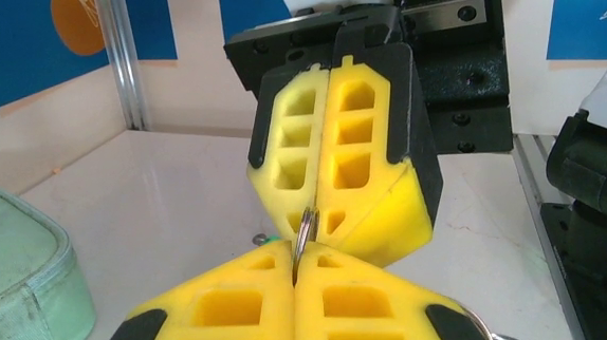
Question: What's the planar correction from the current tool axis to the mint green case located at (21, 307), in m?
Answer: Left: 0.208 meters / down: 0.201 meters.

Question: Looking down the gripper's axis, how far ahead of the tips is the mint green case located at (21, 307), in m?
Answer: Roughly 0.147 meters.

